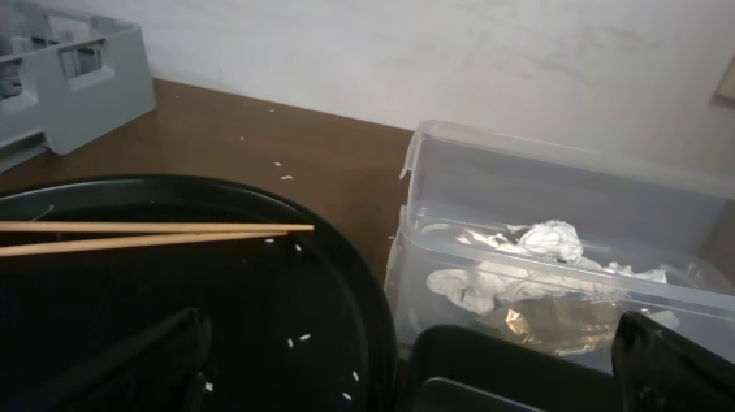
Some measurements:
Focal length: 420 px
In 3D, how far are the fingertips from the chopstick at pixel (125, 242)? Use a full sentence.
Distance from the claw tips to the chopstick at pixel (125, 242) is estimated at 327 millimeters.
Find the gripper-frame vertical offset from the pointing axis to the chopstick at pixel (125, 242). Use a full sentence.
The up/down move of the end effector in its own frame that lines it up with the chopstick at pixel (125, 242) is 114 millimeters down.
